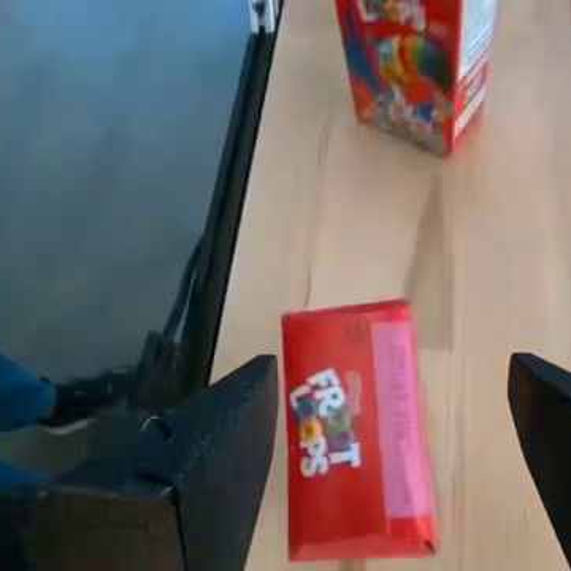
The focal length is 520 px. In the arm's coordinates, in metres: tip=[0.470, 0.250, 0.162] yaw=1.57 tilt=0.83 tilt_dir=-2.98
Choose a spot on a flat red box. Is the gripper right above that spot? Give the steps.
Flat red box: pixel (354, 427)
Going straight down, the gripper lands at: (413, 413)
Offset right in the image ~ -0.017 m
Offset up in the image ~ -0.003 m
Image right, in the arm's axes = (cos(yaw), sin(yaw)) = (cos(1.57), sin(1.57)) = (0.001, 1.000)
Image up, in the arm's axes = (-sin(yaw), cos(yaw)) = (-1.000, 0.001)
Move = offset right * image right + offset up * image up = -0.017 * (0.001, 1.000) + (-0.003) * (-1.000, 0.001) = (0.003, -0.017) m
Target = tip + move = (0.470, 0.250) + (0.003, -0.017) = (0.473, 0.233) m
Distance to move = sqrt(0.003**2 + (-0.017)**2) = 0.017 m
Lined up (within 0.02 m)? 0.017 < 0.02, so yes
